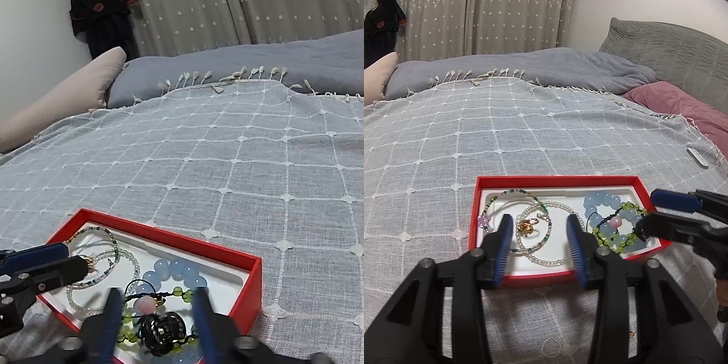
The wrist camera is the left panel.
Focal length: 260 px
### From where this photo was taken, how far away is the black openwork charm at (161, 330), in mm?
111 mm

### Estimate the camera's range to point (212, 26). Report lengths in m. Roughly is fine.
1.93 m

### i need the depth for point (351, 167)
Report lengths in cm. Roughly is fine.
28 cm

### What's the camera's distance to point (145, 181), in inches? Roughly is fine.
14 in

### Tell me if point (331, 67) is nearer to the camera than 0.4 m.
no

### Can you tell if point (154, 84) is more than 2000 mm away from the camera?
no

